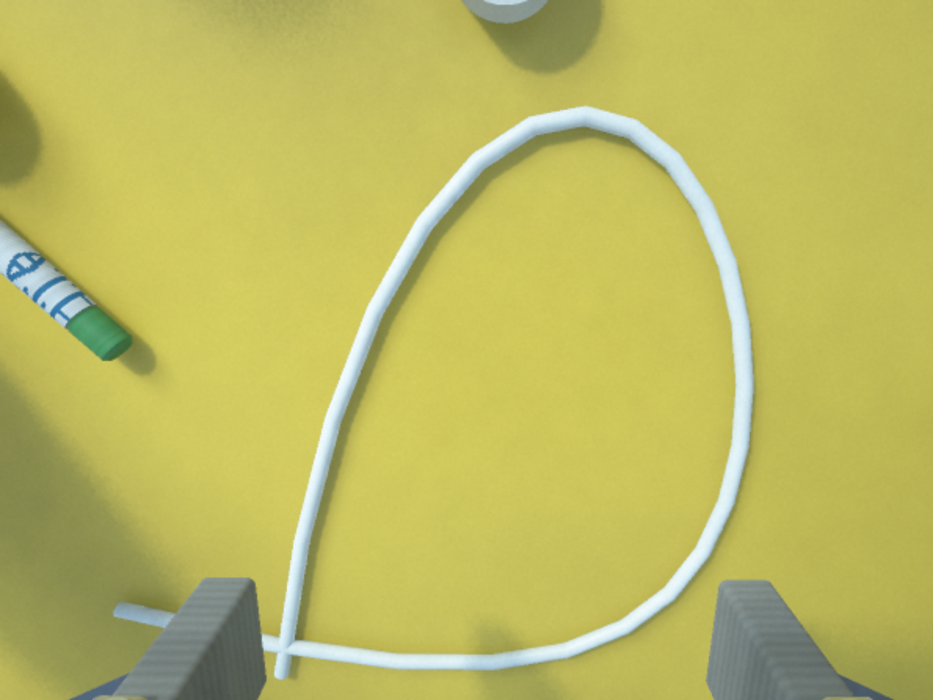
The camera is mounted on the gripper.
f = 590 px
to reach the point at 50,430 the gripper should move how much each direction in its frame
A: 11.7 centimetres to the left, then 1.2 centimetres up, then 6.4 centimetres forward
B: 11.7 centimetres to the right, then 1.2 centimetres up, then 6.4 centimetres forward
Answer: A
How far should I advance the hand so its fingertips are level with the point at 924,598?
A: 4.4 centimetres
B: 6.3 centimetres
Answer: B
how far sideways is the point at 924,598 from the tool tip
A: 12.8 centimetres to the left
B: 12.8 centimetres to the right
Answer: B
